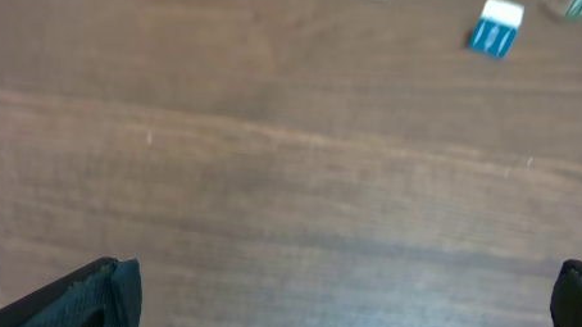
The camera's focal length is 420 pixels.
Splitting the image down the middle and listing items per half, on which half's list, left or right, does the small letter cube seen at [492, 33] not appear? Left.
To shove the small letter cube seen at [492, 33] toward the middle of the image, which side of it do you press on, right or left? Right.
